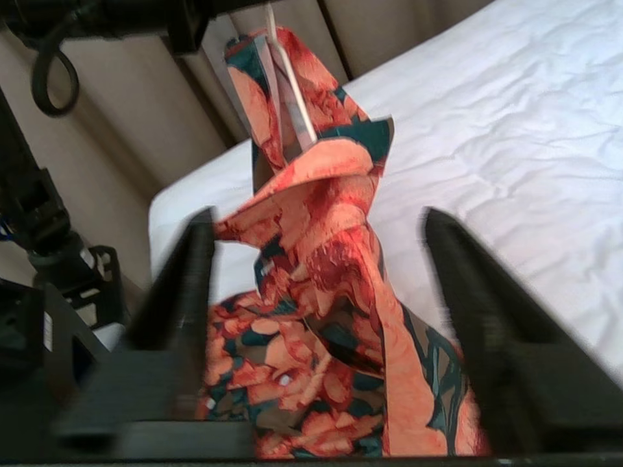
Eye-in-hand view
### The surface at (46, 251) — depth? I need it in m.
Somewhere near 0.653 metres.

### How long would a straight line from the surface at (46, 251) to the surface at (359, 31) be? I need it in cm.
Just about 107.5 centimetres.

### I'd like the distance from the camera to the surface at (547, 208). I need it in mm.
The surface at (547, 208) sits about 544 millimetres away.

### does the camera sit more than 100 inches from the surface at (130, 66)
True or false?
false

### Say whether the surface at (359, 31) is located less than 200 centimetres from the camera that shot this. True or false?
true

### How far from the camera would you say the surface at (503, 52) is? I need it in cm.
About 76.6 centimetres.

